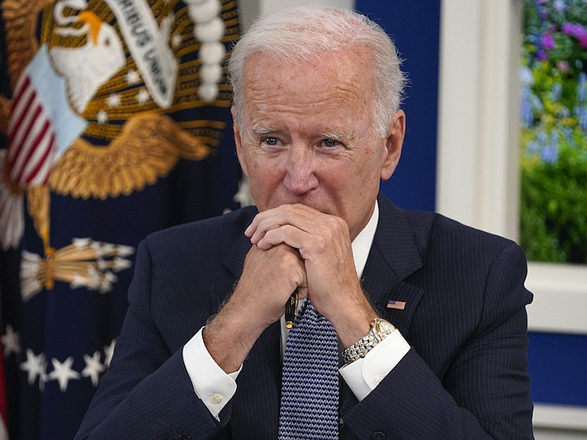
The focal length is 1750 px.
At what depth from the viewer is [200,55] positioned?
5642 mm

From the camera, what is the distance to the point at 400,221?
398 centimetres

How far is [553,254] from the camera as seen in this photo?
6.45 m

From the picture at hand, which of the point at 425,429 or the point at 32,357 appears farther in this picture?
the point at 32,357

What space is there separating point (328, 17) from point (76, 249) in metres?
2.38

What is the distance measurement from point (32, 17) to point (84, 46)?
184 mm

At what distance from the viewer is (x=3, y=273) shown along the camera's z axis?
5.91m

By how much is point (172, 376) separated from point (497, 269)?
0.79 m

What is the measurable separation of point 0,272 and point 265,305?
281cm

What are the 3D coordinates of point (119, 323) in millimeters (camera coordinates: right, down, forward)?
(-568, 337, 5709)

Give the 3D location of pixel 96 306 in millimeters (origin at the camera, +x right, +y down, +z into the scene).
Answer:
(-636, 279, 5635)

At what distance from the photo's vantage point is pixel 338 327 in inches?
128

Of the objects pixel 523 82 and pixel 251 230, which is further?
pixel 523 82

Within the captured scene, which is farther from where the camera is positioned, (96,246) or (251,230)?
(96,246)

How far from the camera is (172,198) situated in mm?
5849

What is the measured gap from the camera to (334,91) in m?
3.29

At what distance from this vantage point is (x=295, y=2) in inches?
251

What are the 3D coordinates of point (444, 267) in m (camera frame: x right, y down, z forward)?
(0.33, 0.10, 3.78)

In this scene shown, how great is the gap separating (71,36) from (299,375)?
89.5 inches

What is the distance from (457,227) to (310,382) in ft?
2.09

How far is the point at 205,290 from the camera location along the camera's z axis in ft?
12.7
